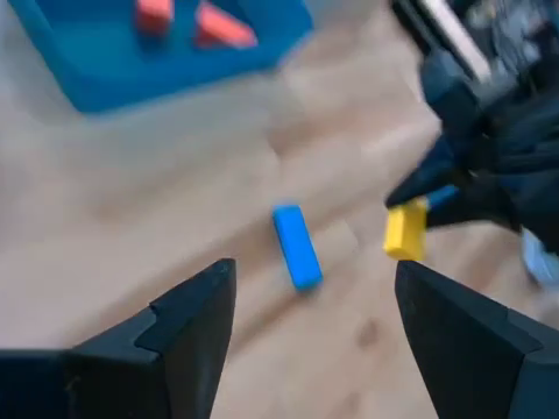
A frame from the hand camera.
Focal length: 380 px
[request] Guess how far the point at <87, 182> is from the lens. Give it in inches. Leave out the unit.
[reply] 11.8
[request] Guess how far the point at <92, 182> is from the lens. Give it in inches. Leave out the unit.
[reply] 11.9
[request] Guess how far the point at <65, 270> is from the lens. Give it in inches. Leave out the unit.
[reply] 10.7
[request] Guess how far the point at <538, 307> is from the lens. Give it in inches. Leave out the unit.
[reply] 19.7
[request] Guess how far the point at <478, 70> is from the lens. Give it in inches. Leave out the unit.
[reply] 26.3
